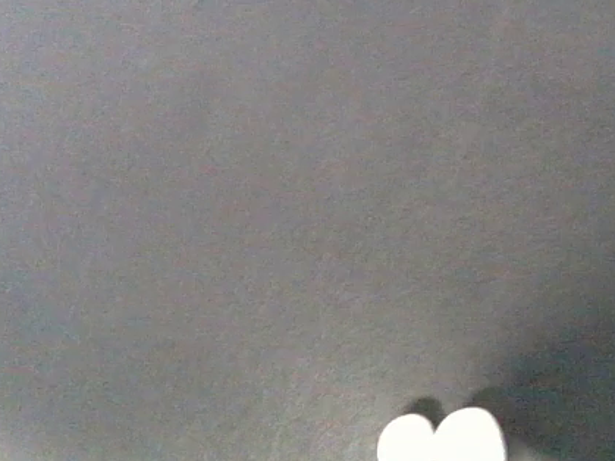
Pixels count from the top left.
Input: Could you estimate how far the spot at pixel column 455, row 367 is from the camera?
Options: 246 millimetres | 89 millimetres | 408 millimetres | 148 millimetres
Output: 148 millimetres
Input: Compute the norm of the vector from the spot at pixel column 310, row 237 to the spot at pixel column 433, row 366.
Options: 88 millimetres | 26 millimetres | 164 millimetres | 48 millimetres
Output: 48 millimetres
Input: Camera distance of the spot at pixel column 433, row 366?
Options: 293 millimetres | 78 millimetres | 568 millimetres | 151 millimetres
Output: 151 millimetres
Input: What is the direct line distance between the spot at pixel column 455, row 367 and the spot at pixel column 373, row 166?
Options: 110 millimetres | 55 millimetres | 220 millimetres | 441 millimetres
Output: 55 millimetres
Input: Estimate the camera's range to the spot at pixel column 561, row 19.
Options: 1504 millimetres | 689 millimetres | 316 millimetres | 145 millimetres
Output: 145 millimetres
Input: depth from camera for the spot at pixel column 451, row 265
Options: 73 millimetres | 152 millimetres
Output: 152 millimetres
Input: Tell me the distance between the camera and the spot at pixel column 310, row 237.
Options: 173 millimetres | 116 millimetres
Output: 173 millimetres
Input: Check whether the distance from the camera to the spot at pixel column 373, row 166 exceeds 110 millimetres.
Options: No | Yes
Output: Yes
